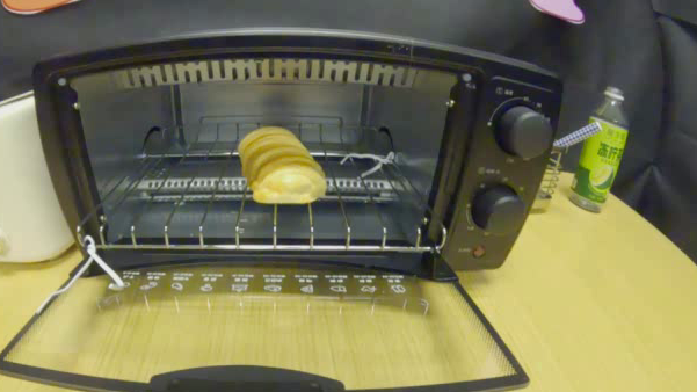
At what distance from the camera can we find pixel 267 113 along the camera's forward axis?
418 mm

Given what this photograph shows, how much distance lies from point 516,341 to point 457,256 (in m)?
0.08

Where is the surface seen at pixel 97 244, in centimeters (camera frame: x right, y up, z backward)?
(-16.6, -2.9, -21.3)

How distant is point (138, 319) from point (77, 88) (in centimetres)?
17.6

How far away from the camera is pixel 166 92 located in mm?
367

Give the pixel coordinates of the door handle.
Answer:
[245, 387]

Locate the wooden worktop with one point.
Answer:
(630, 341)

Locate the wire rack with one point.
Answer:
(259,213)

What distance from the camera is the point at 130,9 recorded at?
476 mm

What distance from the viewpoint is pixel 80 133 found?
0.624ft

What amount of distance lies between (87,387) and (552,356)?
27.4 cm

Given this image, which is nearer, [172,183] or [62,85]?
[62,85]

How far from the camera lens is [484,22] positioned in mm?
592

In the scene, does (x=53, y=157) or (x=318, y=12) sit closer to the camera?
(x=53, y=157)

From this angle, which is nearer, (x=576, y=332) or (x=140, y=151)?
(x=576, y=332)

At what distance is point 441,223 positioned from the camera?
24.8 cm

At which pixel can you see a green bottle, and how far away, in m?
[601, 153], 0.425 m

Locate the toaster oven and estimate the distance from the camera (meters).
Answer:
[456, 175], 0.232 meters

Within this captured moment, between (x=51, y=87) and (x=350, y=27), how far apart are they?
0.49 m

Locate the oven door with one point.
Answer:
(259,335)

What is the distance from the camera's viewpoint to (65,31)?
453mm

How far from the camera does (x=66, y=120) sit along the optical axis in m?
0.18

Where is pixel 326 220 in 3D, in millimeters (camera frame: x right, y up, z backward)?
(-16, -20, -273)
